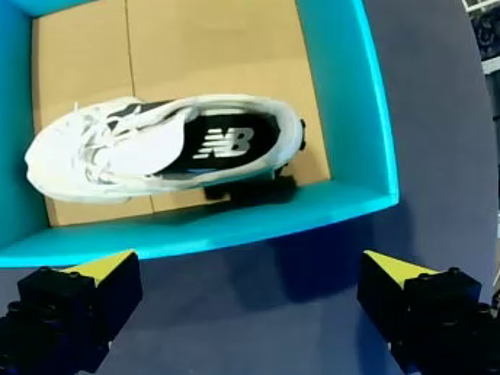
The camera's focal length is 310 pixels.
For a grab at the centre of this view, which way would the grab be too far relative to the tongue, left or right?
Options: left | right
right

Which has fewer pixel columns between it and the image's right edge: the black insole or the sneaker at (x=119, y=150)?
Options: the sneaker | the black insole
the black insole

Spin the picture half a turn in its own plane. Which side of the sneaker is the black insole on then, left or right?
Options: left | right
left

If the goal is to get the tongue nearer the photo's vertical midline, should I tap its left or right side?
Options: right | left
left

